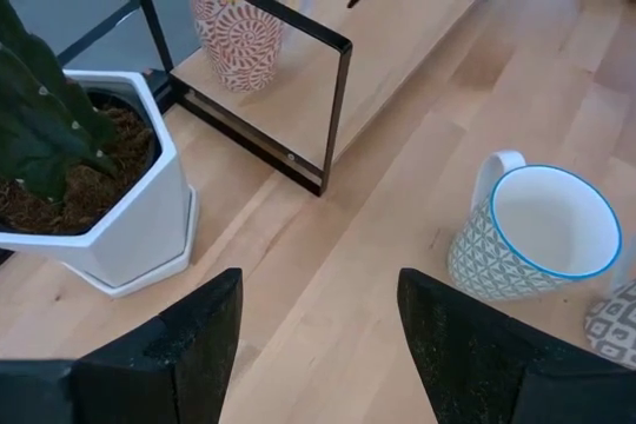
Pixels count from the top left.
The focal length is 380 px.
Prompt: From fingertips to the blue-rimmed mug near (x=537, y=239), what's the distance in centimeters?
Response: 27.0 cm.

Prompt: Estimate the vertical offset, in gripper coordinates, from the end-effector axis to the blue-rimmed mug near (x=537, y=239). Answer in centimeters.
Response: 6.5 cm down.

